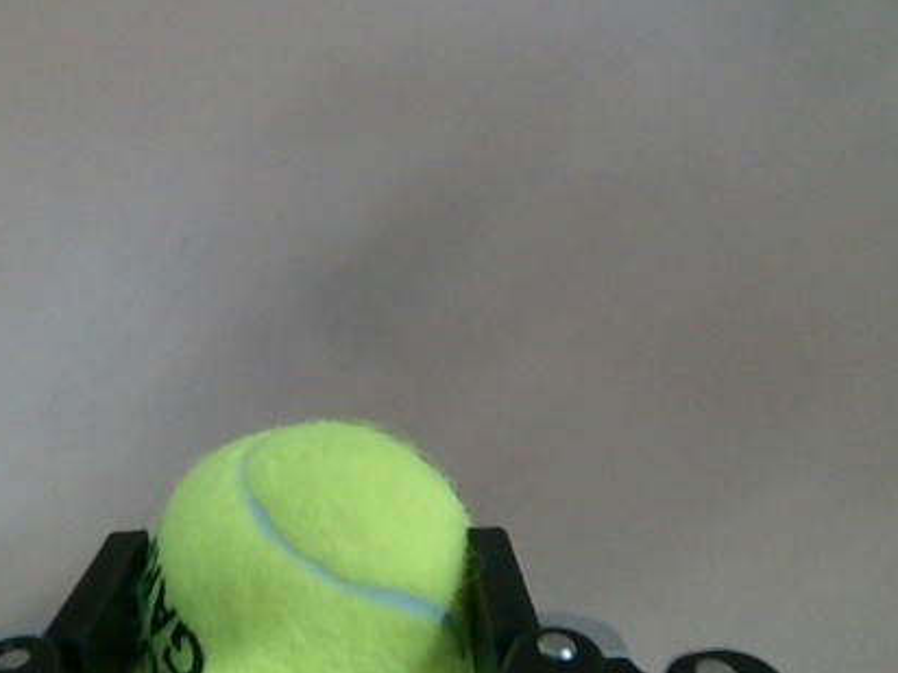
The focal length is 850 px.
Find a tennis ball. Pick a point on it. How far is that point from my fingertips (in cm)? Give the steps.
Where the fingertips would meet: at (307, 565), depth ≈ 16.4 cm
Tennis ball: at (301, 591), depth ≈ 13.3 cm
Forward = object depth - fingertip depth = 13.3 - 16.4 = -3.1 cm
Right of the fingertips ≈ 0.1 cm
Down from the fingertips ≈ -0.7 cm
Straight-line distance = sqrt(forward^2 + right^2 + down^2) = sqrt((-3.1)^2 + 0.1^2 + (-0.7)^2) = 3.2 cm
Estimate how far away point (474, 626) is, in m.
0.139
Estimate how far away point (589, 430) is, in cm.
44.9
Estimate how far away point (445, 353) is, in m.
0.443
